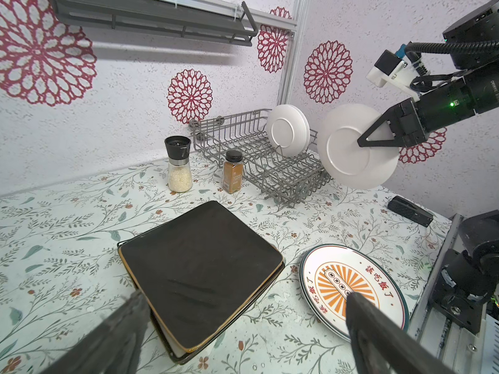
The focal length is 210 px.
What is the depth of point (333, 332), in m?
0.327
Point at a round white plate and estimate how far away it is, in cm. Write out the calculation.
Position in the image: (361, 168)
Opposite edges: (334, 108), (376, 186)
Apparent span = √((376 − 334)² + (186 − 108)²) = 89 px
True span ≈ 17.4 cm
Distance from the camera = focal length × true span / apparent span = 210 × 17.4 / 89 = 41.1 cm
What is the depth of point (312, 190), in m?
0.638
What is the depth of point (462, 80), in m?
0.291
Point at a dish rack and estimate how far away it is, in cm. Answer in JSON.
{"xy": [289, 178], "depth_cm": 69.1}
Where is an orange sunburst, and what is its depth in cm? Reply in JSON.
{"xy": [341, 281], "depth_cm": 39.2}
